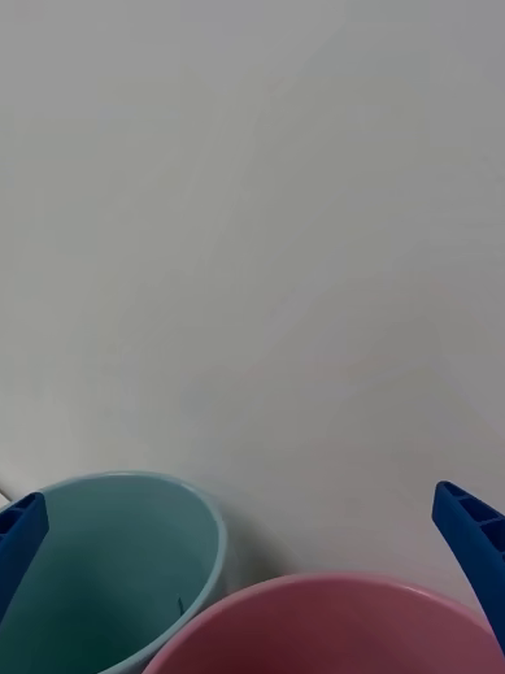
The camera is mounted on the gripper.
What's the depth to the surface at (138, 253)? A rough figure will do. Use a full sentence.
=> Seen from the camera, the surface at (138, 253) lies at a depth of 32 cm.
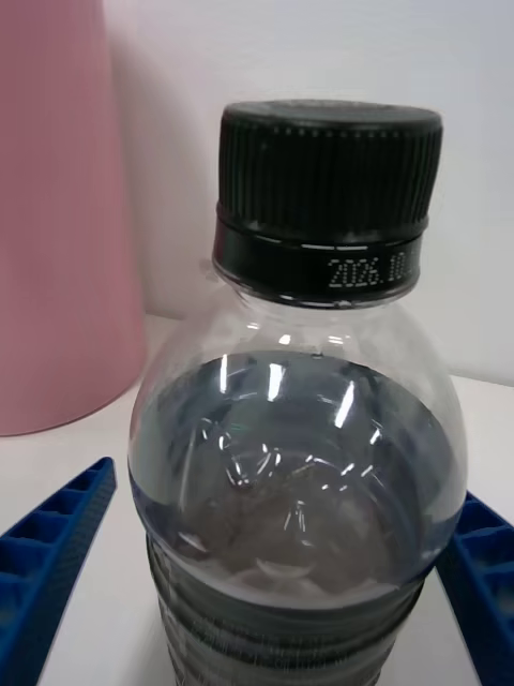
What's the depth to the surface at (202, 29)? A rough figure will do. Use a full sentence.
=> Seen from the camera, the surface at (202, 29) lies at a depth of 24 cm.
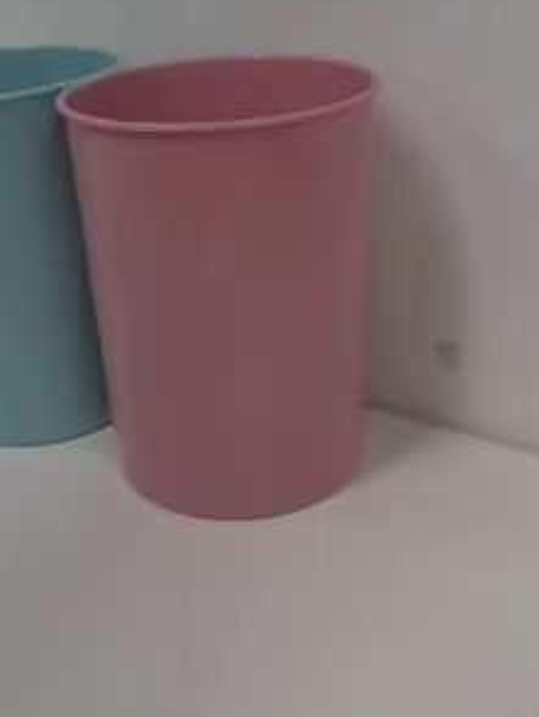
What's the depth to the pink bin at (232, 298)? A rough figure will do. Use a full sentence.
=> Seen from the camera, the pink bin at (232, 298) lies at a depth of 47 cm.
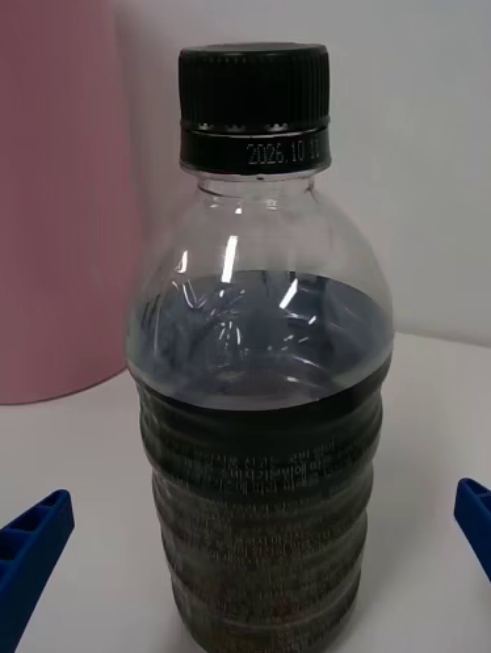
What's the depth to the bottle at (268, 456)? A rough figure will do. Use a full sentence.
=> Seen from the camera, the bottle at (268, 456) lies at a depth of 11 cm.
